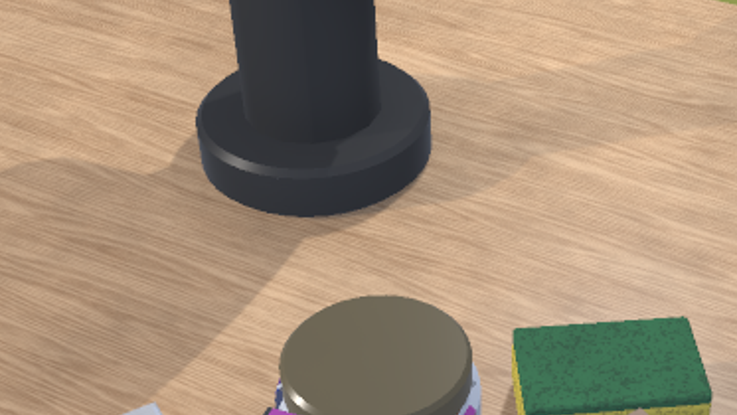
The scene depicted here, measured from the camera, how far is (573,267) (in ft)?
2.457

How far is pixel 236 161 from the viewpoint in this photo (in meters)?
0.794

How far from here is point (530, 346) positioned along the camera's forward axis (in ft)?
2.119

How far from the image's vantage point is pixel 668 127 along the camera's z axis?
0.859 metres

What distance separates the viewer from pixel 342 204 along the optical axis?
2.604 feet

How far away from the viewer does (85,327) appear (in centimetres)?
73.4

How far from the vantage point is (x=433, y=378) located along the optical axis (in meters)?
0.515
